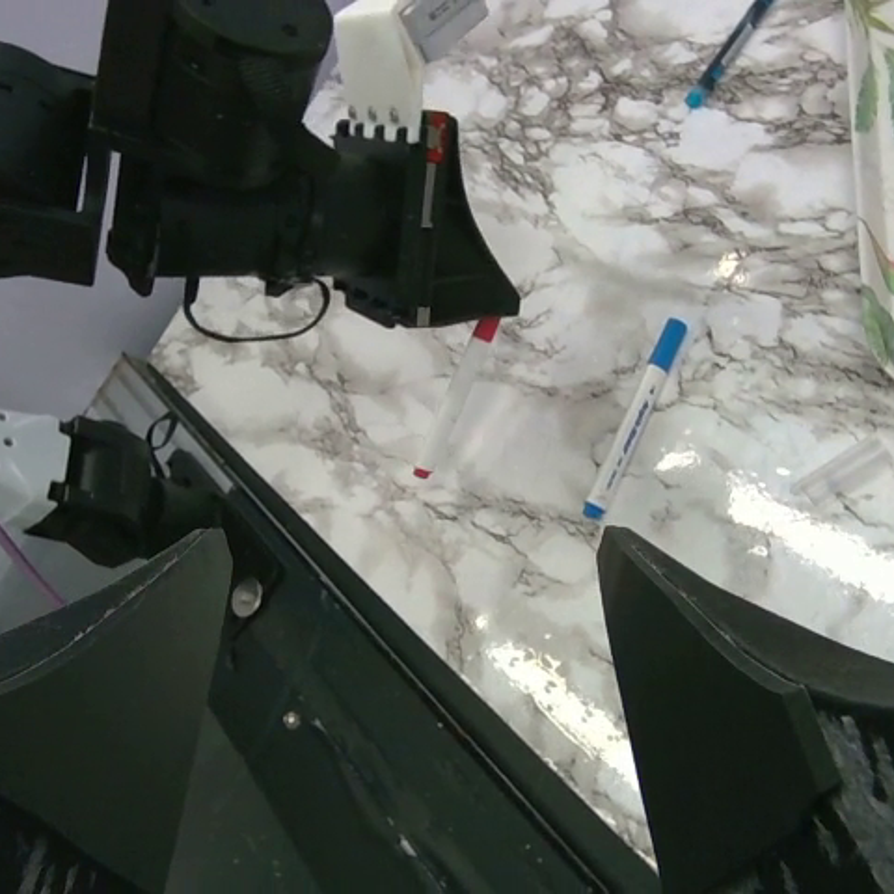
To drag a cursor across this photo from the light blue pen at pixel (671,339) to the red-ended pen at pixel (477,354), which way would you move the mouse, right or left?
Left
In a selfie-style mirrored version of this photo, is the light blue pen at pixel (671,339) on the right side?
No
